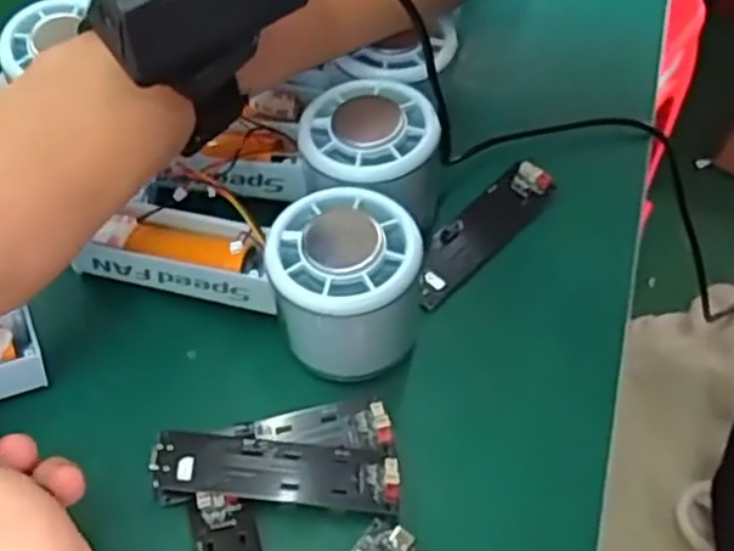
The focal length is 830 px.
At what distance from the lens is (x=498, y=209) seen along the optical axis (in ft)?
1.294

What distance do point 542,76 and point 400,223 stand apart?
230 mm

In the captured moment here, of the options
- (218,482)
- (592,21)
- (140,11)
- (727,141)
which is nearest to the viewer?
(140,11)

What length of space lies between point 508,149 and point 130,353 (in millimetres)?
208

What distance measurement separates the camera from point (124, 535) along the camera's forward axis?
0.979ft

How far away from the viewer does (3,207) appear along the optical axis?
0.253 m

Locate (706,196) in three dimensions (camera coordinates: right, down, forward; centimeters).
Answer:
(53.9, -12.9, 142.7)

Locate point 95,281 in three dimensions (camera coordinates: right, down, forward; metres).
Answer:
(-0.119, 0.003, 0.352)

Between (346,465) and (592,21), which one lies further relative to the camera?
(592,21)

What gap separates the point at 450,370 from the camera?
0.348 metres

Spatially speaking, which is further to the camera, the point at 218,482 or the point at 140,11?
the point at 218,482

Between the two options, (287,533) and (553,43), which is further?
(553,43)

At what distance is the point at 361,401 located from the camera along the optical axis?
330 mm

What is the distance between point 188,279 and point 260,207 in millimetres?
62

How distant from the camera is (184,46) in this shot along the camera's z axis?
0.255 meters

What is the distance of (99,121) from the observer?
0.897ft

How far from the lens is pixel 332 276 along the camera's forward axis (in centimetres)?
30.1

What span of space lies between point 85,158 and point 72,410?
112 millimetres

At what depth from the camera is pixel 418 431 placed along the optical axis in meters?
0.327

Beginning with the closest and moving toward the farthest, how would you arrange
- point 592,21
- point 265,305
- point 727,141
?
point 265,305 → point 592,21 → point 727,141

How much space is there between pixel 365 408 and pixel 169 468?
0.078 m

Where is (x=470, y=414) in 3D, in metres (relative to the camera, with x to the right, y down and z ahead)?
(0.040, 0.054, 0.338)

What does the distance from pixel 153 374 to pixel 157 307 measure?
0.030 meters
